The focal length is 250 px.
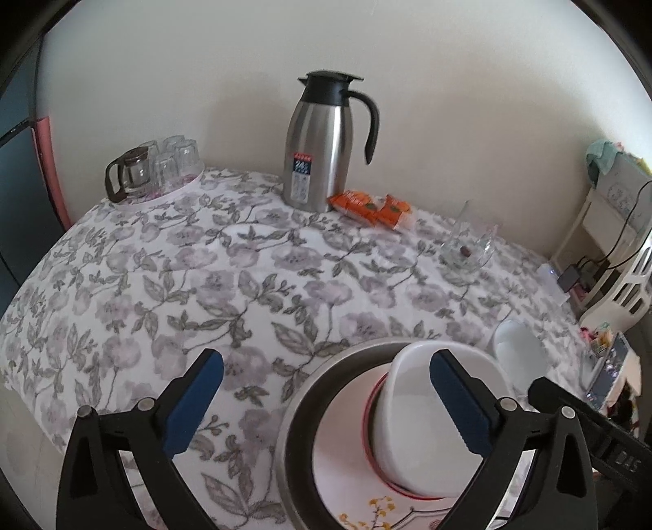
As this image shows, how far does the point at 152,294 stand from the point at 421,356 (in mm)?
344

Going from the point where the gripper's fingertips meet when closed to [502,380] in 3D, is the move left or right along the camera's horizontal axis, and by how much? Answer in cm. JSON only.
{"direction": "right", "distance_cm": 13.5}

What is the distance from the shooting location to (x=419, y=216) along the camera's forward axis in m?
0.53

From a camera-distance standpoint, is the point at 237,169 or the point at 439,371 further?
the point at 237,169

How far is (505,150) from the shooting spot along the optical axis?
1.400ft

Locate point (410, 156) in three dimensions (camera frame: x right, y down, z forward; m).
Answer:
(0.197, -0.286, 0.504)

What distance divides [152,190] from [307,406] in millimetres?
565

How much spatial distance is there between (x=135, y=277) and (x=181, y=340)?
152 millimetres

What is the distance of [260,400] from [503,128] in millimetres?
704

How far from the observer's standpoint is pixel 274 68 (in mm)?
407

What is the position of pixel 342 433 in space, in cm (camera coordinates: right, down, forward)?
(1.4, 12.2, 17.3)

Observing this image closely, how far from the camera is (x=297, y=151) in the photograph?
40.1 centimetres

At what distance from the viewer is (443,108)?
0.41 meters

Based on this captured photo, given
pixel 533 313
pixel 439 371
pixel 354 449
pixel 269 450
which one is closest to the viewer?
pixel 439 371

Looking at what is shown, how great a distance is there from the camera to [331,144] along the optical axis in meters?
0.39

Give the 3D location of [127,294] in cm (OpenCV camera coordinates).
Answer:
(-29.3, 2.1, 28.6)

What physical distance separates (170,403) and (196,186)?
0.58 m

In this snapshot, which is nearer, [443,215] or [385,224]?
[385,224]

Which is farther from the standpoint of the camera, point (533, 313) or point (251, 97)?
point (251, 97)

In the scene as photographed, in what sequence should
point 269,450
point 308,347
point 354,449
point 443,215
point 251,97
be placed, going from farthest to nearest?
point 443,215, point 251,97, point 308,347, point 269,450, point 354,449

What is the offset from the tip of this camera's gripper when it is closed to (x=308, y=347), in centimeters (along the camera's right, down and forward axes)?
(-1.9, 4.4, 15.5)

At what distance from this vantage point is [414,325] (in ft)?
1.06

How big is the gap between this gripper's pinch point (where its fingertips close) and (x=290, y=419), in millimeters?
90

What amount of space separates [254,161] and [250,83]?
0.694 feet

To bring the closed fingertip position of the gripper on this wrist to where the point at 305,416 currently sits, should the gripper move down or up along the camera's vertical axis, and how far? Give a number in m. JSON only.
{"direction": "down", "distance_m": 0.074}

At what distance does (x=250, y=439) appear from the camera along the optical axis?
0.668 feet

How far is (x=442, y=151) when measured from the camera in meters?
0.48
